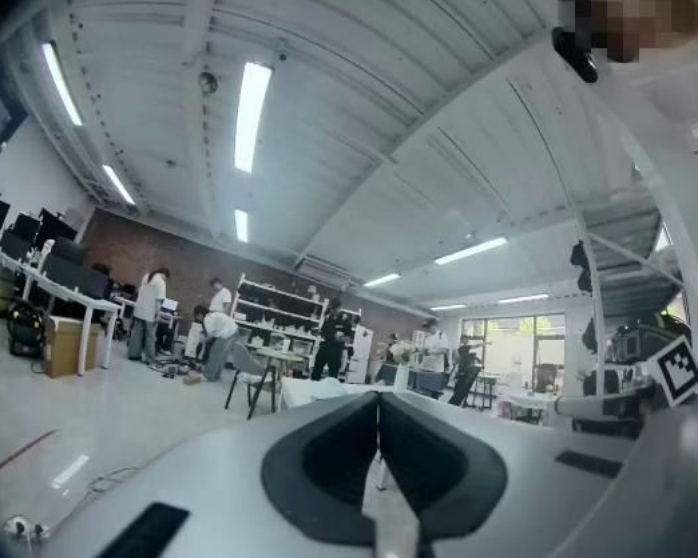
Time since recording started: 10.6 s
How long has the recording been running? The recording has been running for 10.6 s.
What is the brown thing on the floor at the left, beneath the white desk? It looks like a cardboard box.
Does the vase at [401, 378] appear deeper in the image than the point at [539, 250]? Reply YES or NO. NO.
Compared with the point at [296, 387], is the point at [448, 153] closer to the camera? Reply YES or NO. NO.
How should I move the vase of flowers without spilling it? Keep it upright and grip it gently.
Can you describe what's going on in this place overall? This is a bright indoor workspace with a pale metal ceiling, strip lights and a glossy floor. Several people are standing around, some of them gathered near equipment on the floor, with desks, shelves and tables around the room. A dark two-part gripper fills the bottom of the view.
